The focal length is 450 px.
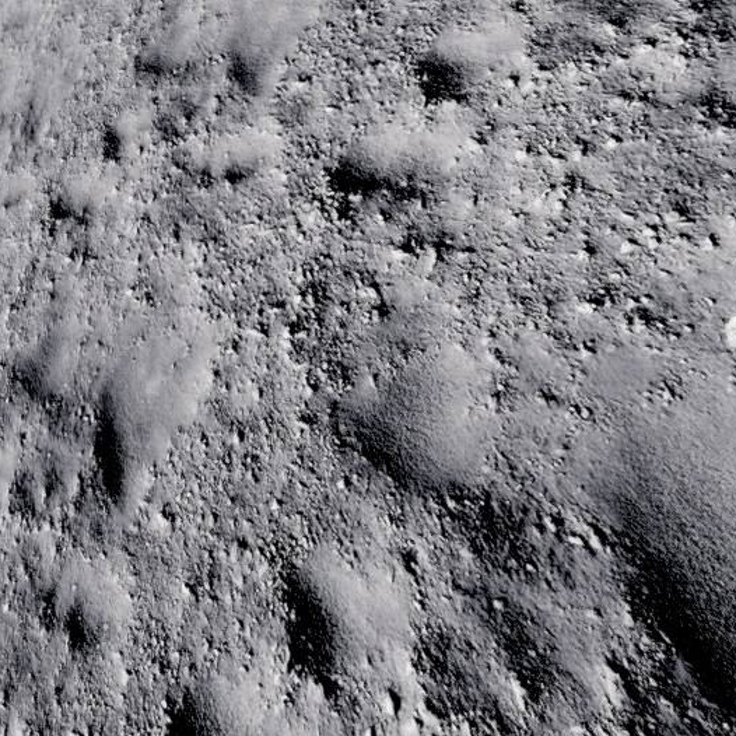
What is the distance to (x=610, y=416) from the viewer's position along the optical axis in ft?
8.00

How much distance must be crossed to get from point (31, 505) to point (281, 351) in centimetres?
283

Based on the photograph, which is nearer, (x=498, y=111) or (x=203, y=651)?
(x=203, y=651)

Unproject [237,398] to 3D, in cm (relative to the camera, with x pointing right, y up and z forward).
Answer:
(-103, -24, 347)

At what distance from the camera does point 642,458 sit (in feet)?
7.59

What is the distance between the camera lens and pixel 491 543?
243cm

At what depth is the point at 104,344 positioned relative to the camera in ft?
14.3

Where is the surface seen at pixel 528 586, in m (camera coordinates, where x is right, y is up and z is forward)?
(0.82, -1.13, 2.30)

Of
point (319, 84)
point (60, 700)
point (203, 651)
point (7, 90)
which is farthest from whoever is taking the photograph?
point (7, 90)

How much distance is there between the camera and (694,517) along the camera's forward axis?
2150 mm

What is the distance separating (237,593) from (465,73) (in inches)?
165

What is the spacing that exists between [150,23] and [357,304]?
5.65 metres

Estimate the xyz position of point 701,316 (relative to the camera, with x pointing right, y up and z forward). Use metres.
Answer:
(1.76, 0.27, 2.45)

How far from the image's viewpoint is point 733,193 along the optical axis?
8.44 feet

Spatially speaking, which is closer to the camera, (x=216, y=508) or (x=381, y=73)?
(x=216, y=508)

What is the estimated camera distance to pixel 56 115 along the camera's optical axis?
632 cm

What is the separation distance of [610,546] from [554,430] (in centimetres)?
63

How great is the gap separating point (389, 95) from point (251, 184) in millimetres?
1446

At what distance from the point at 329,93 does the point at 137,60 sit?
3451 millimetres

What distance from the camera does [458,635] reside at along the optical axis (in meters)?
2.33

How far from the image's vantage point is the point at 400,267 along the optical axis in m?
3.28

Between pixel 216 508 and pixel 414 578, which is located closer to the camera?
pixel 414 578

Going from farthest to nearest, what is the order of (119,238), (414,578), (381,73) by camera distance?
(119,238)
(381,73)
(414,578)
